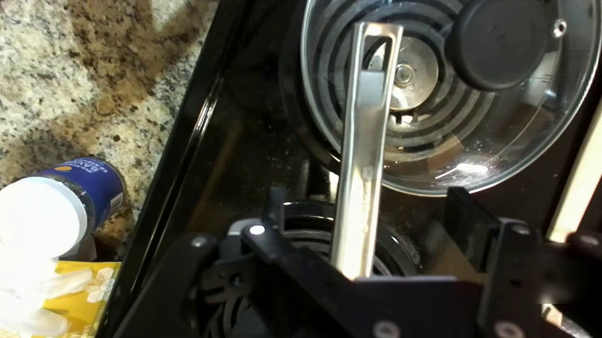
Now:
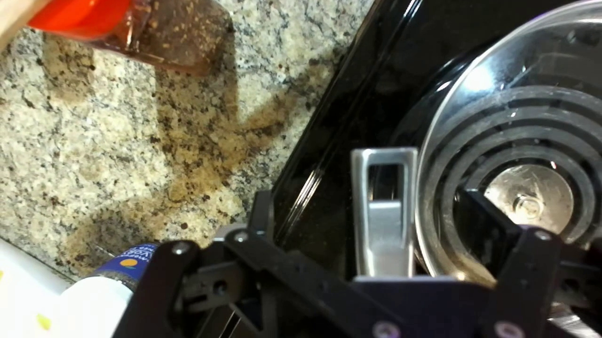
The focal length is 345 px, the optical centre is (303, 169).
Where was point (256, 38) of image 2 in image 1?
out of view
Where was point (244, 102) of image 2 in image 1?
[158, 10]
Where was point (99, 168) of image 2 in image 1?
[22, 87]
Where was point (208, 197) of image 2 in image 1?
[135, 108]
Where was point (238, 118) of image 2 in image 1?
[154, 26]
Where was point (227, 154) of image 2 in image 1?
[148, 63]
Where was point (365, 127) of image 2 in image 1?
[264, 15]
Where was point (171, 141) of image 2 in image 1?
[91, 54]
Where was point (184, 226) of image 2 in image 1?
[117, 138]
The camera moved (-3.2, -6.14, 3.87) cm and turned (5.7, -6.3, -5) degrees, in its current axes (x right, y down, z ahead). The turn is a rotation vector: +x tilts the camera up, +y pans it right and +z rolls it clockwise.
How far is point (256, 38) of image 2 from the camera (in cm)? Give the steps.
Same point in image 1: out of view, so can't triangulate
Depth by eye ≈ 27.9 cm
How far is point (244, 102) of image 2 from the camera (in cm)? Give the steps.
Same point in image 1: (158, 10)
Lens distortion: small
With the camera's turn undone = (158, 10) rotated by (-5.7, 6.3, 5) degrees = (217, 45)
Disparity in y = 45 − 102 = -57 px
Pixels from centre = 45 − 169 = -124 px
Depth = (focal length × move down − pixels from centre × move ahead) ÷ disparity = (345 × (-6.14) − (-124) × 3.87) ÷ (-57) = (-2118.3 − (-479.88)) ÷ (-57) = -1638.42 ÷ (-57) = 28.7 cm
